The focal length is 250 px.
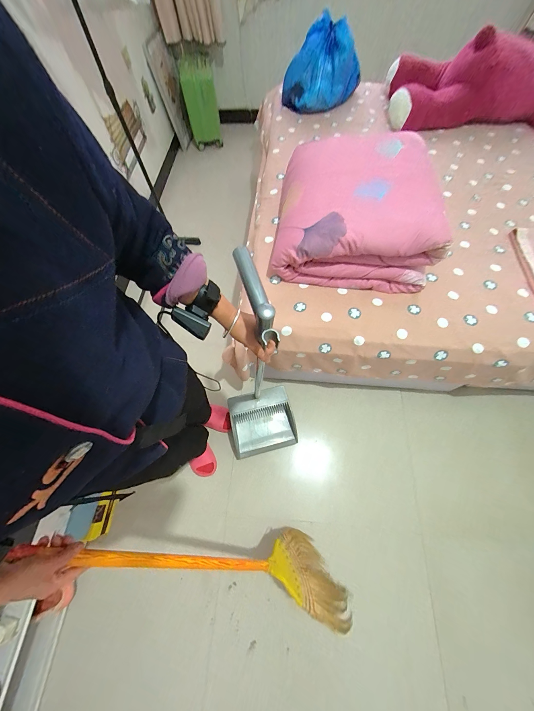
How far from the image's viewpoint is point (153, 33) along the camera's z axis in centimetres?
131.5

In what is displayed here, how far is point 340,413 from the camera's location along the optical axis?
3.892ft

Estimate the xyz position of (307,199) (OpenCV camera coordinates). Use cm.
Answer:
(16.0, -61.3, 97.8)

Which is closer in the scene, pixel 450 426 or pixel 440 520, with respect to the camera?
pixel 440 520

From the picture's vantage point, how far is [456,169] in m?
1.128

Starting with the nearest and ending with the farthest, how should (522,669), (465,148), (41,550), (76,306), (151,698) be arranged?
(76,306) < (41,550) < (522,669) < (151,698) < (465,148)

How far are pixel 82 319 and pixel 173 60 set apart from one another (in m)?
2.113

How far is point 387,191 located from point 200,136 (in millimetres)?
1436

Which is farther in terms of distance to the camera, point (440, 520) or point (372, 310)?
point (440, 520)

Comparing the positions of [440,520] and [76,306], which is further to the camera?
[440,520]

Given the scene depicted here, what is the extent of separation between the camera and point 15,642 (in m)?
0.757

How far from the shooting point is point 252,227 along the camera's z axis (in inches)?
41.64

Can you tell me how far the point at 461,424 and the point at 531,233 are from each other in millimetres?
797

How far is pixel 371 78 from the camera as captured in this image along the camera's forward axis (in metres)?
1.407

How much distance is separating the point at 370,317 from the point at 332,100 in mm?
1101

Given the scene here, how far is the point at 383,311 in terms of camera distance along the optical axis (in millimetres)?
836

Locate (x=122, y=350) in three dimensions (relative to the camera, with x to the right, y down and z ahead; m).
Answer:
(-0.132, -0.005, 0.227)

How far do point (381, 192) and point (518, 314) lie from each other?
60.5cm

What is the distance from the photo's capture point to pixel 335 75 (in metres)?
1.050

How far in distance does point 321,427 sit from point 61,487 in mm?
1078

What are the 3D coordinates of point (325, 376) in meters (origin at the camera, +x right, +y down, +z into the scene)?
(0.275, 0.100, 1.178)

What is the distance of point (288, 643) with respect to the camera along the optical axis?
0.821 meters

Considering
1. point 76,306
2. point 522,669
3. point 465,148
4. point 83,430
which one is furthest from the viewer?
point 465,148
